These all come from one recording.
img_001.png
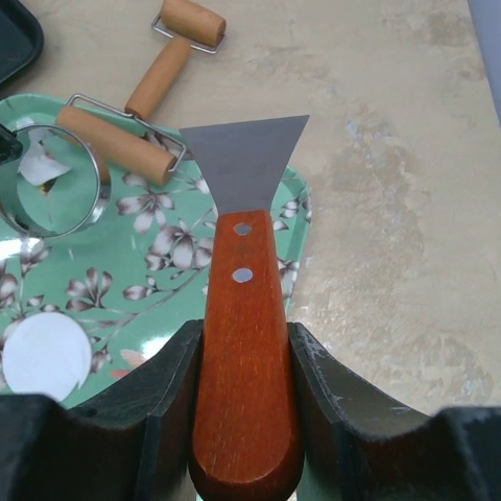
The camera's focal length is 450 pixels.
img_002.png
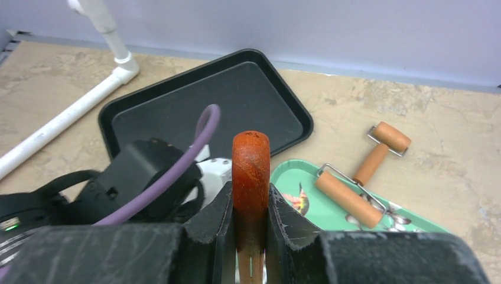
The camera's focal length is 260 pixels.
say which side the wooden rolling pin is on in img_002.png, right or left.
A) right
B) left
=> A
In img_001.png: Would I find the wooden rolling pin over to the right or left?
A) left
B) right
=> A
